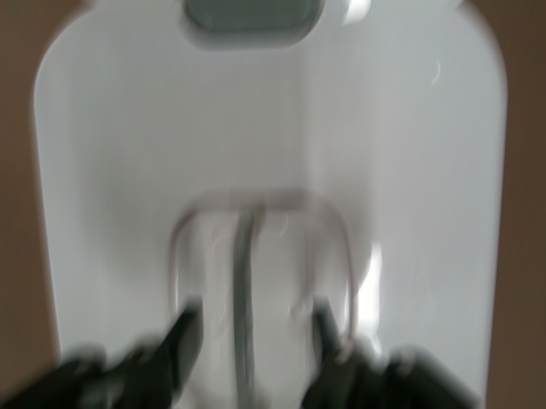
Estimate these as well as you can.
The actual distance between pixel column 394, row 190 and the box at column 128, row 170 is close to five inches.
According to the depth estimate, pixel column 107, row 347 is seven inches from the camera.
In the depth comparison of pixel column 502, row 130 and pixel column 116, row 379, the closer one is pixel column 116, row 379.
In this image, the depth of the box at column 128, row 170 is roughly six inches.
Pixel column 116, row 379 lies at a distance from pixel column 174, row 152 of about four inches.
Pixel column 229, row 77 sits six inches from the camera.
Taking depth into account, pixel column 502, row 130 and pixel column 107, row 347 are nine inches apart.
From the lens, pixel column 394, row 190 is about six inches away.
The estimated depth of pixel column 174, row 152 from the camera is six inches.
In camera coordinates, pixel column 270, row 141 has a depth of six inches.
